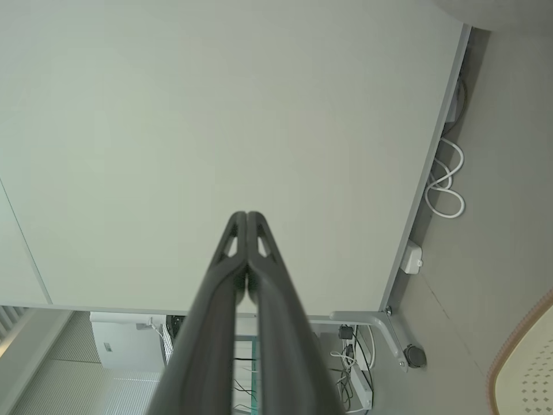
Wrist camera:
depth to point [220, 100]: 64 centimetres
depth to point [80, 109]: 62 centimetres
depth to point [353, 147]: 73 centimetres
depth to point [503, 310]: 61 centimetres
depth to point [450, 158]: 78 centimetres
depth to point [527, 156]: 56 centimetres
